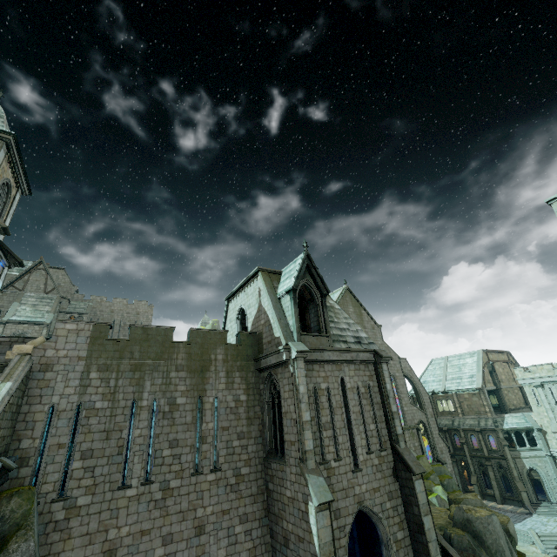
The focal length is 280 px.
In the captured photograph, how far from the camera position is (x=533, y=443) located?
42.6 metres

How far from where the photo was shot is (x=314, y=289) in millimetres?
18297

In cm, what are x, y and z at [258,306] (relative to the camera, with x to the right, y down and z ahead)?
(-141, 195, 1922)

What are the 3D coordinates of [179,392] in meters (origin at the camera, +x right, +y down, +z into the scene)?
(-5.30, 6.09, 14.95)

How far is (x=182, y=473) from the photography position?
13586 millimetres

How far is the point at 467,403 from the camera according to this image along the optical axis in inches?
1758

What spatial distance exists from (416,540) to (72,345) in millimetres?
19888

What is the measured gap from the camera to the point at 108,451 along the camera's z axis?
12523 mm

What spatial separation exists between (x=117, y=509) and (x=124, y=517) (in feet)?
1.36

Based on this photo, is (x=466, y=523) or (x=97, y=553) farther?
(x=466, y=523)

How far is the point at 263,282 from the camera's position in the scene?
1883cm

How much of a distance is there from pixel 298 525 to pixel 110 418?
387 inches

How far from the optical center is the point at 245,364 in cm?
1747

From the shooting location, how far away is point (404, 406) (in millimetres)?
39750

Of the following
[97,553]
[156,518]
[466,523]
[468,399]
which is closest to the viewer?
[97,553]

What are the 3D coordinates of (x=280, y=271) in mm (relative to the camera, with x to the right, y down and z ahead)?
(159, -478, 20406)

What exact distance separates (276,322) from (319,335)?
2.71 meters

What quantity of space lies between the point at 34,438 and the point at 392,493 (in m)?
17.5

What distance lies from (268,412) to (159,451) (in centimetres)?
593

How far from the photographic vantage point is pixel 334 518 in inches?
515

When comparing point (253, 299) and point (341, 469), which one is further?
point (253, 299)

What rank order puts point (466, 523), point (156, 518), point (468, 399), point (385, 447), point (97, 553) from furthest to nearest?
1. point (468, 399)
2. point (466, 523)
3. point (385, 447)
4. point (156, 518)
5. point (97, 553)

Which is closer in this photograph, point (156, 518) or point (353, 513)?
point (156, 518)
